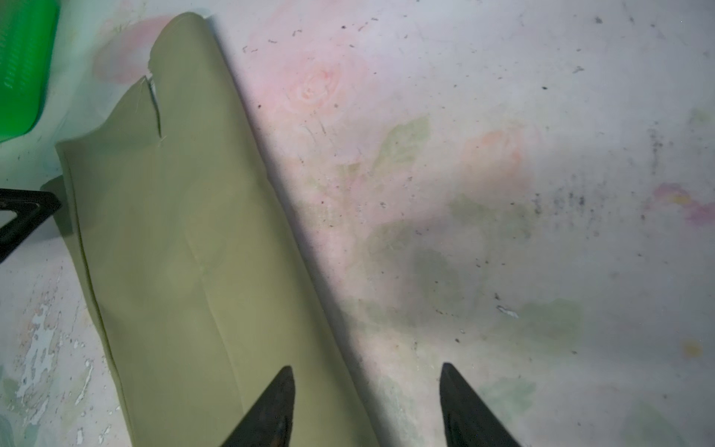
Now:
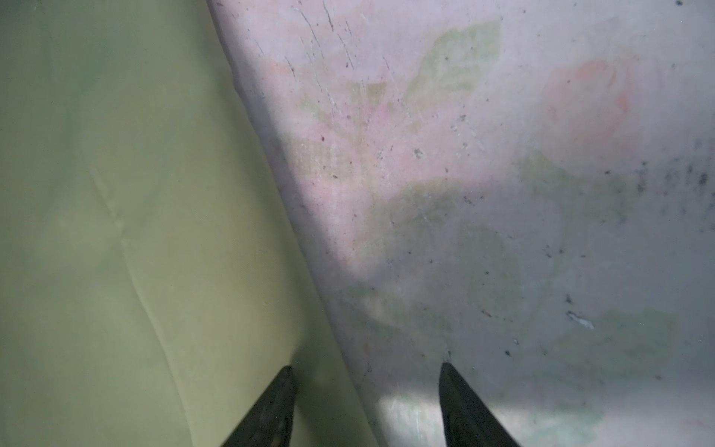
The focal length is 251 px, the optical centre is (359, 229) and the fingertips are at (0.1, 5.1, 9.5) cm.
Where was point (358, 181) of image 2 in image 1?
[345, 227]
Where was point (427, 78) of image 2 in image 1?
[385, 156]
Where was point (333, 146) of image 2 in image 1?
[329, 206]
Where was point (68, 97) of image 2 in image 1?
[176, 195]
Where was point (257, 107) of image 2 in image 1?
[281, 187]
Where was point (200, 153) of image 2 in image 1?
[248, 220]
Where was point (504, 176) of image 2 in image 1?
[441, 213]
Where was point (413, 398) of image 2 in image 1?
[393, 379]
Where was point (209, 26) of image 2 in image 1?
[253, 143]
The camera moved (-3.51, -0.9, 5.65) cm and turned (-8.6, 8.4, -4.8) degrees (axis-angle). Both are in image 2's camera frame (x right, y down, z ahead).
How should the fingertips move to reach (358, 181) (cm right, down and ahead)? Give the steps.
Same point in image 1: (345, 227)
Lens distortion: small
Without the rotation = (345, 227) rotated by (8.6, -8.4, 4.8) degrees = (309, 186)
Disparity in x = 309 - 358 = -49 px
Pixels from centre = 309 - 359 = -50 px
Depth = (focal length · move right - pixels from centre · move ahead) / disparity = (251 · (-3.51) - (-50) · 5.65) / (-49) = (-881.01 - (-282.5)) / (-49) = -598.51 / (-49) = 12.2 cm
Right of the camera = (x - centre x) · depth / focal length = (358 - 359) · 12.2 / 251 = 0.0 cm
Down from the camera = (y - centre y) · depth / focal length = (181 - 229) · 12.2 / 251 = -2.3 cm
Offset = (right, down, depth) - fingertips = (0.0, -2.3, 12.2) - (0.1, 5.1, 9.5) = (-0.1, -7.4, 2.7) cm
Between the fingers? no
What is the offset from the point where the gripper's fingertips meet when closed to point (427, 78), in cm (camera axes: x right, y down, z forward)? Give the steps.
Same point in image 1: (385, 156)
Lens distortion: small
Without the rotation = (385, 156) rotated by (8.6, -8.4, 4.8) degrees = (356, 115)
Disparity in x = 356 - 427 = -71 px
Pixels from centre = 356 - 359 = -3 px
Depth = (focal length · move right - pixels from centre · move ahead) / disparity = (251 · (-3.51) - (-3) · 5.65) / (-71) = (-881.01 - (-16.95)) / (-71) = -864.06 / (-71) = 12.2 cm
Right of the camera ≈ 3.3 cm
Down from the camera ≈ -6.9 cm
Offset = (right, down, depth) - fingertips = (3.3, -6.9, 12.2) - (0.1, 5.1, 9.5) = (3.2, -12.0, 2.7) cm
Between the fingers? no
